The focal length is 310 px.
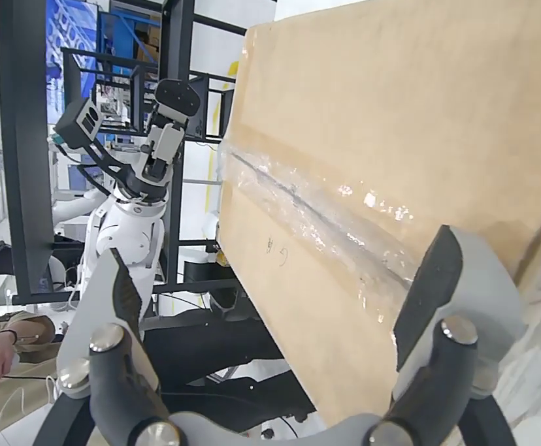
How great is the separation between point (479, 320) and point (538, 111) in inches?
3.09

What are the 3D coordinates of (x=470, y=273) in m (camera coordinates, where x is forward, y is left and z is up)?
(0.076, -0.050, -0.013)

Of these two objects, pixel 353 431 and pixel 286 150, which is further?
pixel 286 150

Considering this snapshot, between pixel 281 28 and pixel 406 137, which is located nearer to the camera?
pixel 406 137

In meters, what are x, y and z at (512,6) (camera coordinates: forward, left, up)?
(0.103, -0.089, 0.080)

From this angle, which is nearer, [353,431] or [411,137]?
[353,431]

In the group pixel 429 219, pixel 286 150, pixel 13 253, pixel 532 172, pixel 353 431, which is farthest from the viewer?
pixel 13 253

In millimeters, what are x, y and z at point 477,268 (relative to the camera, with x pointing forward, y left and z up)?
(77, -52, -12)

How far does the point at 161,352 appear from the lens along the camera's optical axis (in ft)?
2.857

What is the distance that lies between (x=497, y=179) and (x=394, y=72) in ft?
0.252

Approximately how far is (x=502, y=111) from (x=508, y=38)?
2.8cm

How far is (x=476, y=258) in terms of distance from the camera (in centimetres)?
7.9

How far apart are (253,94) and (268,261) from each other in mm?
160

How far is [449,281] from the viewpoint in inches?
3.10

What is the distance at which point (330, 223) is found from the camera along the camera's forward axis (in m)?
0.199

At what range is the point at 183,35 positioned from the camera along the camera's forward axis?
720 mm

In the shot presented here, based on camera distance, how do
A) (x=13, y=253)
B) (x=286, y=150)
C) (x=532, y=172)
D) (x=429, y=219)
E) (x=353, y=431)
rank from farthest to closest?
(x=13, y=253)
(x=286, y=150)
(x=429, y=219)
(x=532, y=172)
(x=353, y=431)

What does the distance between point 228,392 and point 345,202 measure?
2.791ft

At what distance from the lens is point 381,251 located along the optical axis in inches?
6.37

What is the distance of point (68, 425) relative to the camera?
0.240ft

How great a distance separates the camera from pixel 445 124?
12.9cm

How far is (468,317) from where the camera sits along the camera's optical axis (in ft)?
0.238

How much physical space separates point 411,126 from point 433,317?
0.100 m
